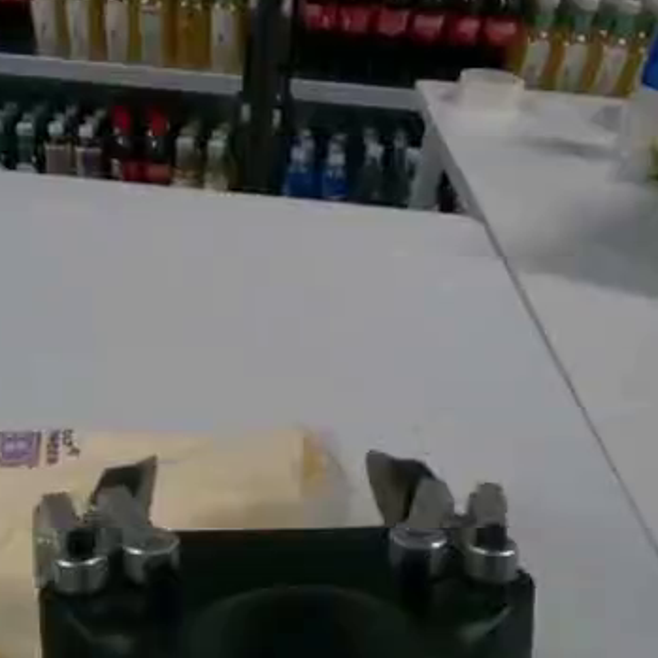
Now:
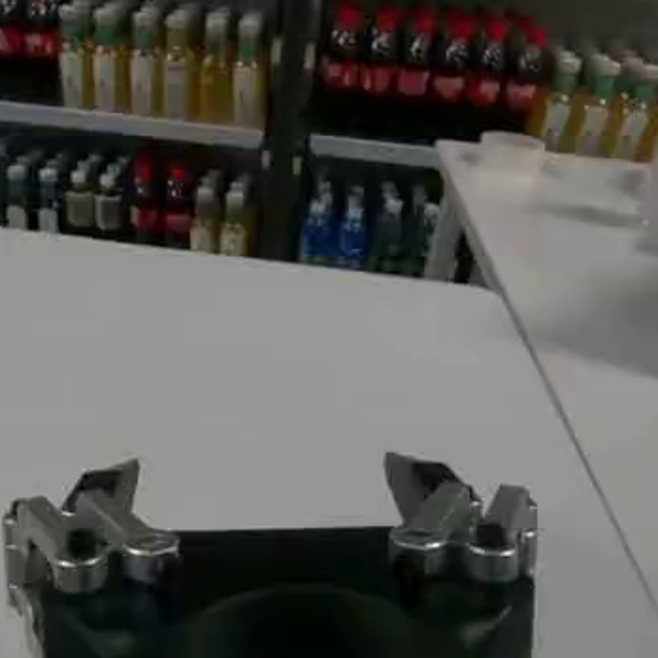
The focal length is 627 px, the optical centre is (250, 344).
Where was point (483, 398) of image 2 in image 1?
[467, 317]
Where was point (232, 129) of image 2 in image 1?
[211, 74]
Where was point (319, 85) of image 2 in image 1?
[298, 28]
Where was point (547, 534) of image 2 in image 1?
[529, 433]
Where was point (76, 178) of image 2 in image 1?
[53, 130]
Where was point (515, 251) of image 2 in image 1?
[496, 183]
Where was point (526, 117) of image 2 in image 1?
[506, 55]
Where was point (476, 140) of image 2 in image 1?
[455, 79]
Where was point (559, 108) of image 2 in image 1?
[538, 45]
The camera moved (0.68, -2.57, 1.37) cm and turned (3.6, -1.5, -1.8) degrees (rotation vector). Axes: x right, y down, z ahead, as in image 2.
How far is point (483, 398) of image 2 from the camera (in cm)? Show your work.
Same point in image 1: (467, 317)
Lens distortion: small
Without the rotation = (467, 317) rotated by (-3.6, 1.5, 1.8) degrees = (486, 363)
Disparity in y = 363 - 398 = -35 px
Pixels from centre = 363 - 344 = 19 px
Depth = (focal length * move down - pixels from centre * move ahead) / disparity = (627 * (-2.57) - 19 * 1.37) / (-35) = (-1611.39 - 26.03) / (-35) = -1637.42 / (-35) = 46.8 cm
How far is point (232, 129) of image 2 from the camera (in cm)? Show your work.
Same point in image 1: (211, 74)
Lens distortion: small
Without the rotation = (211, 74) rotated by (-3.6, 1.5, 1.8) degrees = (236, 119)
Disparity in y = 119 - 129 = -10 px
Pixels from centre = 119 - 344 = -225 px
Depth = (focal length * move down - pixels from centre * move ahead) / disparity = (627 * (-2.57) - (-225) * 1.37) / (-10) = (-1611.39 - (-308.25)) / (-10) = -1303.14 / (-10) = 130.3 cm
